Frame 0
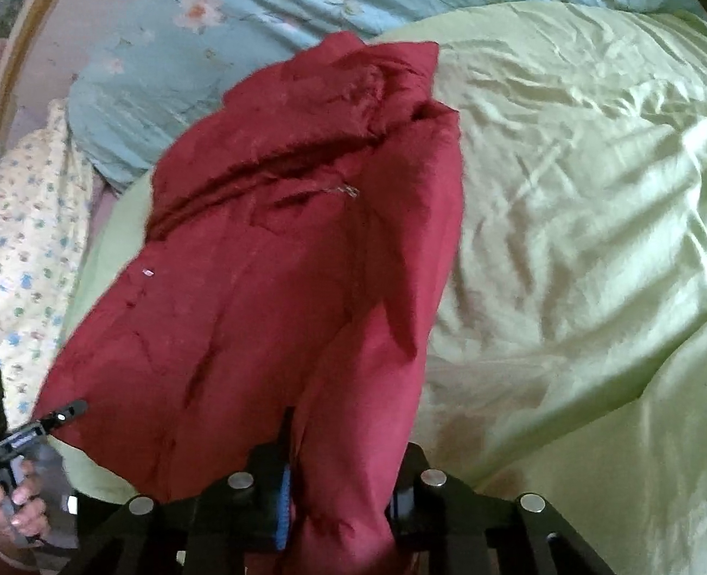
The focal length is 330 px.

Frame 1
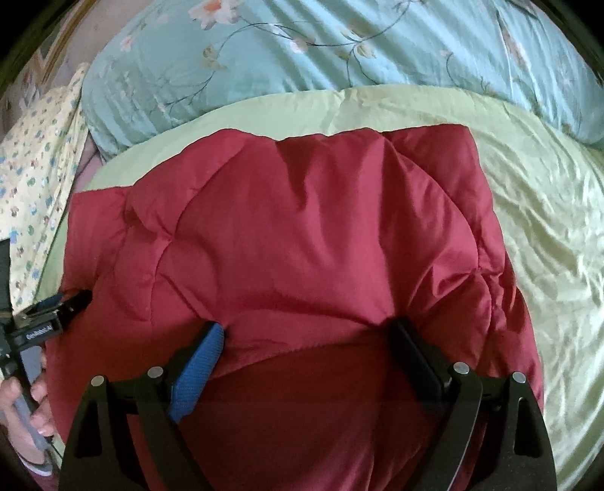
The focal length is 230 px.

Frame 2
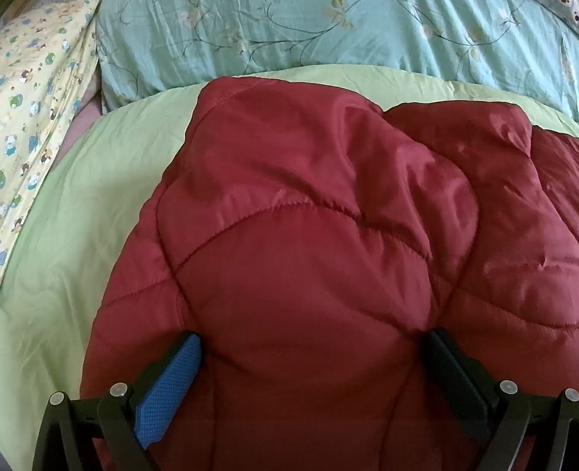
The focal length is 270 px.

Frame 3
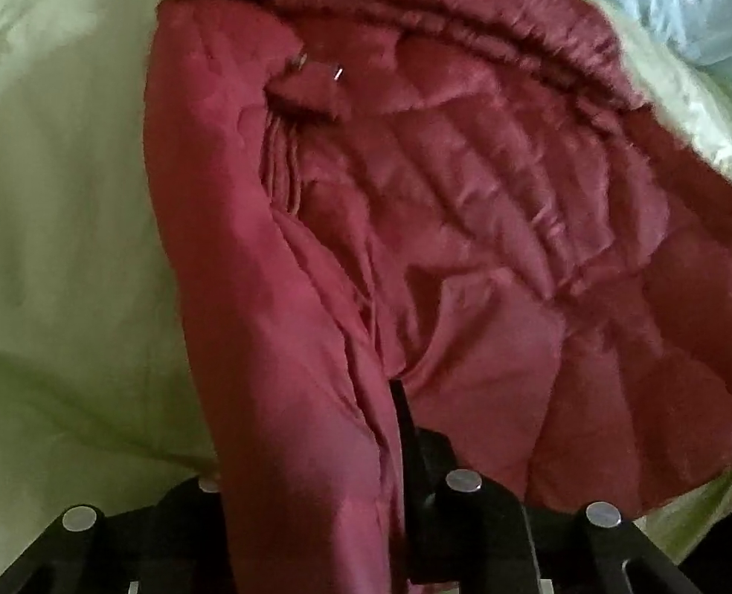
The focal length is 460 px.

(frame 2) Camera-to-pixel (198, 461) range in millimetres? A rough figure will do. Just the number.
77

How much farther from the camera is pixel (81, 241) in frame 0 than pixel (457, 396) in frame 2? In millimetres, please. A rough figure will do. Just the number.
548

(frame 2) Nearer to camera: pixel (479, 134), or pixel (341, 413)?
pixel (341, 413)

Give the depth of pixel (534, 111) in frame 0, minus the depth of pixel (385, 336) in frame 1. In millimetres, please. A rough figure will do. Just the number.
131

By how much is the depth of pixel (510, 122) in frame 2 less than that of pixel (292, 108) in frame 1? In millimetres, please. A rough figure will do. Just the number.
166

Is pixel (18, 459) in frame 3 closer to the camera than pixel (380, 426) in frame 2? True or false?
False

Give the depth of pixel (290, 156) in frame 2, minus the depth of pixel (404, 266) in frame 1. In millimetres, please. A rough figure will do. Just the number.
29

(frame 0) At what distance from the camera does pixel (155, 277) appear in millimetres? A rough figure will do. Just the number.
320

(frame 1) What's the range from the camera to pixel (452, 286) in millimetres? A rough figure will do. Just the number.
98

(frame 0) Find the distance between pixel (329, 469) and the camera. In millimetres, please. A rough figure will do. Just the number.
74

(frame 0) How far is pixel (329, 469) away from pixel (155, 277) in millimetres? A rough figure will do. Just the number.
327

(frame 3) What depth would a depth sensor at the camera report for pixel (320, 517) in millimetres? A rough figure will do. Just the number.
69

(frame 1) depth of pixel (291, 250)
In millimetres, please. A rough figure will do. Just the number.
104

